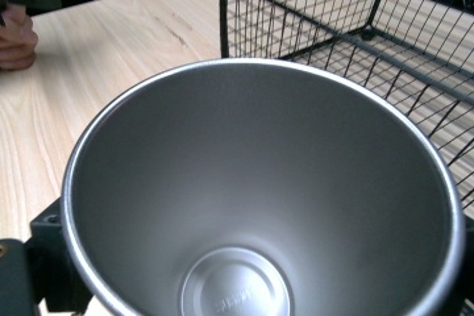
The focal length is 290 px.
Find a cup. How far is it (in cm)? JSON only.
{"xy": [261, 198], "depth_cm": 10.6}
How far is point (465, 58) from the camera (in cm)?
29.1
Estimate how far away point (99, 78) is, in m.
0.31
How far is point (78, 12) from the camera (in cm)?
41.8
